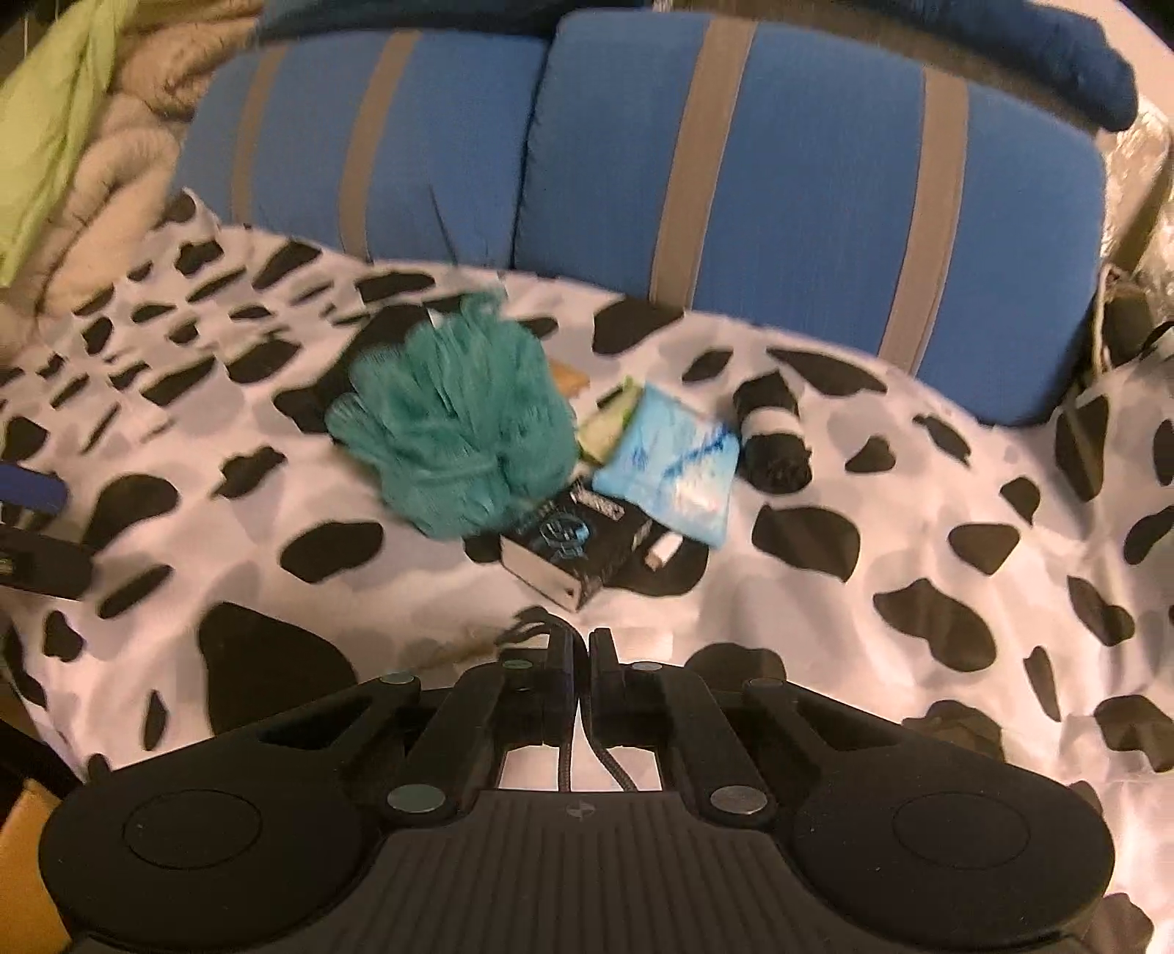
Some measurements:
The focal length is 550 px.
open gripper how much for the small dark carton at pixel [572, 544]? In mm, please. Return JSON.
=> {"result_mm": 64}
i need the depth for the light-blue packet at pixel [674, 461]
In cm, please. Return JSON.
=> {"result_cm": 32.2}
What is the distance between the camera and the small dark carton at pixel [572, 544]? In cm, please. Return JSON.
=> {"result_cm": 27.2}
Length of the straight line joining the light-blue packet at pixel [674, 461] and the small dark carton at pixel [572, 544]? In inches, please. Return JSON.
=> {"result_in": 3.5}
